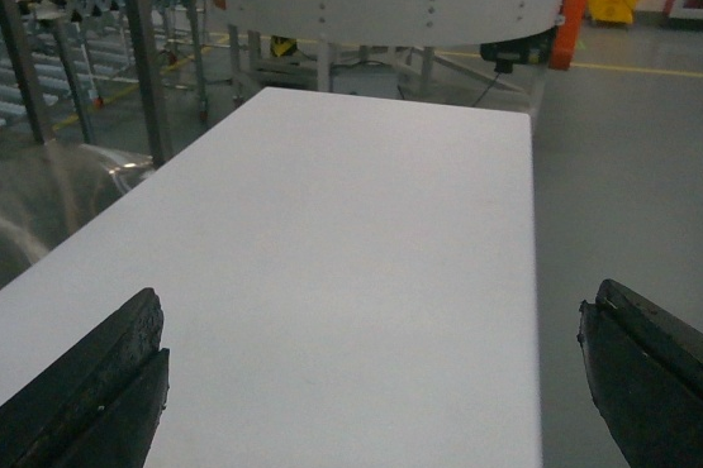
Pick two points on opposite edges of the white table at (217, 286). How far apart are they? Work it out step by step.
Real size ≈ 50.5 cm
Edge pixels: (6, 286), (536, 286)
Size in the image = 536 - 6 = 530 px
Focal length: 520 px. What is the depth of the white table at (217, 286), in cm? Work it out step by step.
Depth = focal length * real size / size in the image = 520 * 50.5 / 530 = 49.5 cm
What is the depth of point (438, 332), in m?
0.440
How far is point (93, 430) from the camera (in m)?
0.080
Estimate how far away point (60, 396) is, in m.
0.074
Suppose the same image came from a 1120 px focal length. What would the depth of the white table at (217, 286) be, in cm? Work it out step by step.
Depth = focal length * real size / size in the image = 1120 * 50.5 / 530 = 106.7 cm
